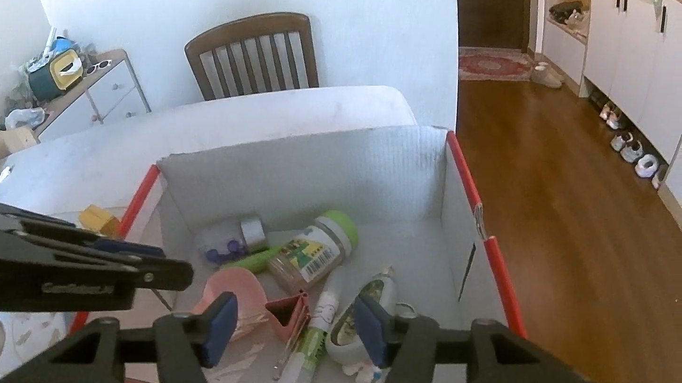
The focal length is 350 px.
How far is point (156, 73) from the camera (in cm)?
130.6
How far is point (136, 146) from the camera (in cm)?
61.4
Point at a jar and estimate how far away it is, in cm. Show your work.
Pixel: (329, 240)
Edges: (299, 233), (330, 271)
Size in pixels = sqrt((330 - 299)^2 + (271 - 233)^2) = 49 px
Physical size: about 4.3 cm
Distance from the camera = focal length * physical size / size in pixels = 350 * 4.3 / 49 = 30.7 cm
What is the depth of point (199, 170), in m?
0.334
